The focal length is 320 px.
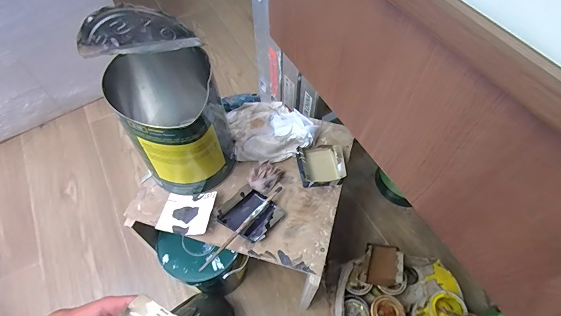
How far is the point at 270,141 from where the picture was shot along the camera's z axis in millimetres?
596

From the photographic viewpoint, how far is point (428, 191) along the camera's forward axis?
0.26 m

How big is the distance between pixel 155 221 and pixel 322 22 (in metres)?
0.43

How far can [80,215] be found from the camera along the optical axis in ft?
2.86

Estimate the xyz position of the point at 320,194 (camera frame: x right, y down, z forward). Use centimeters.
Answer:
(7.2, 6.5, 57.0)

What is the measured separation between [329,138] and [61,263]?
73.2 cm

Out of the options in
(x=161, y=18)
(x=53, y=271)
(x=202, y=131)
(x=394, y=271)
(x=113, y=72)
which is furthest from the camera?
(x=53, y=271)

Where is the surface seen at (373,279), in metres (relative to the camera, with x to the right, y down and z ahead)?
(0.205, 0.269, 0.710)

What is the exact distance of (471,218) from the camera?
227mm

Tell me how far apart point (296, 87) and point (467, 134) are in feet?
1.73

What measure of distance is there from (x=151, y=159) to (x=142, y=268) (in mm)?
435

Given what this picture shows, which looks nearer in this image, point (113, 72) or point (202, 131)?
point (202, 131)

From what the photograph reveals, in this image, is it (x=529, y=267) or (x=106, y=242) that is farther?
(x=106, y=242)

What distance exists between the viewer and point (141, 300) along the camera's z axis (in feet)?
0.92

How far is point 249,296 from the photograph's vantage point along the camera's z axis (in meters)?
0.77

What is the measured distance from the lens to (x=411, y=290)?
0.77m

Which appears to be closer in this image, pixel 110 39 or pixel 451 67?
pixel 451 67

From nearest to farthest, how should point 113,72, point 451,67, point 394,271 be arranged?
1. point 451,67
2. point 113,72
3. point 394,271

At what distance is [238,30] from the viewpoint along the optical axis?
1195mm

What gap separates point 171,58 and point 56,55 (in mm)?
632

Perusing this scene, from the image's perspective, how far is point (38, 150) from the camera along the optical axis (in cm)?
93.7

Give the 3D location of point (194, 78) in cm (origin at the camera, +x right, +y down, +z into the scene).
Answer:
(-14.9, -13.9, 55.8)

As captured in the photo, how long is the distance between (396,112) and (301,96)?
46.4 centimetres
